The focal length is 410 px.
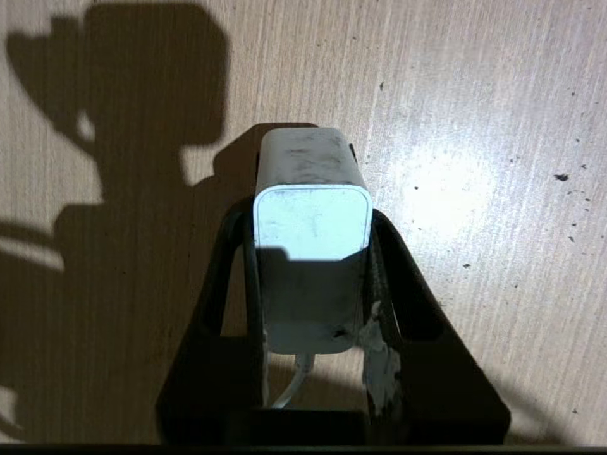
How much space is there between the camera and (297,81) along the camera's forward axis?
0.142 m

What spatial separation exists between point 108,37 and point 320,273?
4.27 inches

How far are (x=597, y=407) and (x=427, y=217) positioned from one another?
0.345 feet

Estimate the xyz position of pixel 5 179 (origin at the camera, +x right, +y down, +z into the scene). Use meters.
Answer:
(-0.112, -0.018, 0.147)

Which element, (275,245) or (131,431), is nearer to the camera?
(275,245)

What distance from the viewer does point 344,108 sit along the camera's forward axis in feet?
0.472

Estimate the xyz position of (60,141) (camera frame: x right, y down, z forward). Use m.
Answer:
(-0.089, -0.032, 0.144)

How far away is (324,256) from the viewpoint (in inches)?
4.32

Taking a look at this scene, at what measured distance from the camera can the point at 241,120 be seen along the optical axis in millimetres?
144

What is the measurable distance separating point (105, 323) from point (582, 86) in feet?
0.627

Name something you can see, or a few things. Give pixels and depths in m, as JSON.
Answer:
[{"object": "adapter", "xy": [312, 218], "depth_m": 0.105}]

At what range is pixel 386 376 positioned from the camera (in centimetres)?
8.3

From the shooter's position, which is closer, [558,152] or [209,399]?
[209,399]

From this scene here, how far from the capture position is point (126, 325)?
0.159 meters

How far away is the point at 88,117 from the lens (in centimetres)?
14.3

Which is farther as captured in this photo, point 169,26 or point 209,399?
point 169,26

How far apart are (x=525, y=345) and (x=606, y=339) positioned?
0.097ft

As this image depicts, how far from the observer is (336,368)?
16.4 centimetres
